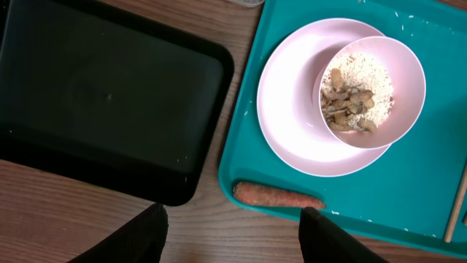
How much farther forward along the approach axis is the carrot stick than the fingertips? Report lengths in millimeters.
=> 158 millimeters
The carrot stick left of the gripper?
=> no
